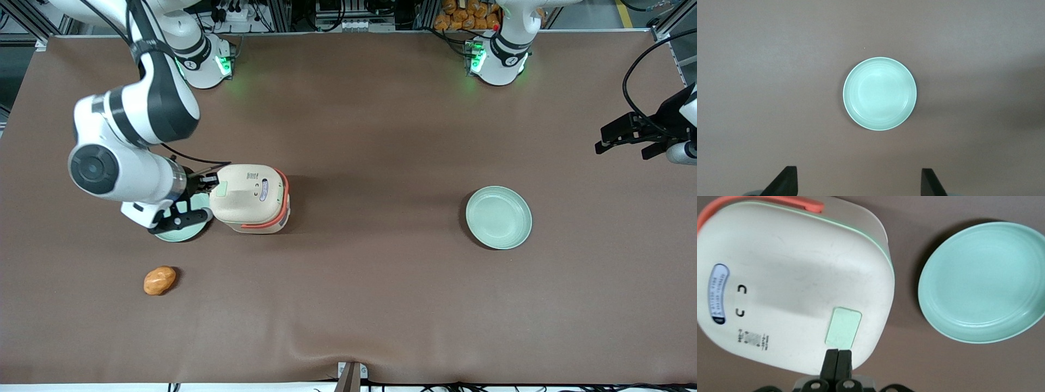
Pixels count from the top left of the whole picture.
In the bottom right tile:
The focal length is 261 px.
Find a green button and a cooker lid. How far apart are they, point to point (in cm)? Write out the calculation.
Green button: pixel (844, 328), depth ≈ 23.2 cm
Cooker lid: pixel (787, 287), depth ≈ 22.0 cm
Difference across the image ≈ 6.0 cm
Depth difference = 23.2 - 22.0 = 1.2 cm
Straight-line distance = √(difference across the image² + depth difference²) = √(6.0² + 1.2²) = 6.1 cm
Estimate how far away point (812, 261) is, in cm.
21.1
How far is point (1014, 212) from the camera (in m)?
0.36
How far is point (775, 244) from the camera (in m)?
0.21
